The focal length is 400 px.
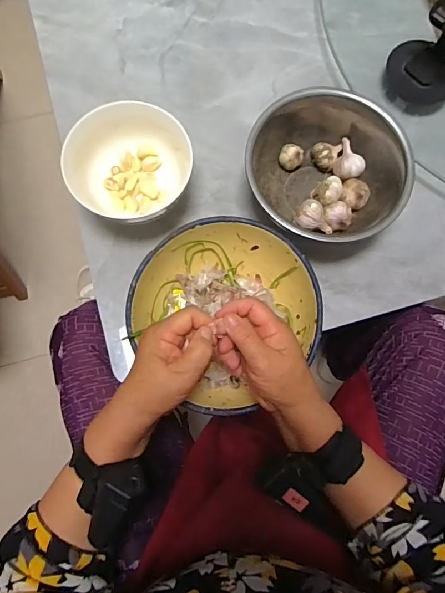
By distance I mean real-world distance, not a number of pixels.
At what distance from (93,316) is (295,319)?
9.66 inches

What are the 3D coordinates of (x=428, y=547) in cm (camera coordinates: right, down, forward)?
(16.7, 20.3, 32.7)

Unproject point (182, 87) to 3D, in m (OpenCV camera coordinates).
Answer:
(-0.054, -0.283, 0.545)

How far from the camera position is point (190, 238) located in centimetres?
43.8

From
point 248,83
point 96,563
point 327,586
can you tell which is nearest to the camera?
point 327,586

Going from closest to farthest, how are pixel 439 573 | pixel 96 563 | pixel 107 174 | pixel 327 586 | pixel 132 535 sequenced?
pixel 327 586 → pixel 439 573 → pixel 96 563 → pixel 132 535 → pixel 107 174

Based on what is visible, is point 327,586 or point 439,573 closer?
point 327,586

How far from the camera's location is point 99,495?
315 mm

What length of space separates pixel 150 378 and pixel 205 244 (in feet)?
0.600

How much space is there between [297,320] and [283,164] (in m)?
0.205

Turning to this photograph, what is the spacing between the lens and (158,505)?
1.534 ft

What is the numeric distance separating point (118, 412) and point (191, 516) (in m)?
0.209

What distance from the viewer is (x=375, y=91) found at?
1.834 feet

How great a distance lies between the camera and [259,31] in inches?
22.33

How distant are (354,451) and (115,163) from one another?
0.413 m

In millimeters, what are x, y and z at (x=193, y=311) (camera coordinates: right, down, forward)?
(-25, 13, 344)

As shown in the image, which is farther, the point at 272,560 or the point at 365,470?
the point at 365,470

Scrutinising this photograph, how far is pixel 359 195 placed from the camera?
48.5cm

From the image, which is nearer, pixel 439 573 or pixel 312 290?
pixel 439 573

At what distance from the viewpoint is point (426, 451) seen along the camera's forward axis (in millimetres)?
468

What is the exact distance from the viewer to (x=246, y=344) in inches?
13.22

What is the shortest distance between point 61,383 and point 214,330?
24.0cm

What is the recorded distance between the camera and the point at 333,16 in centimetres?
57.4
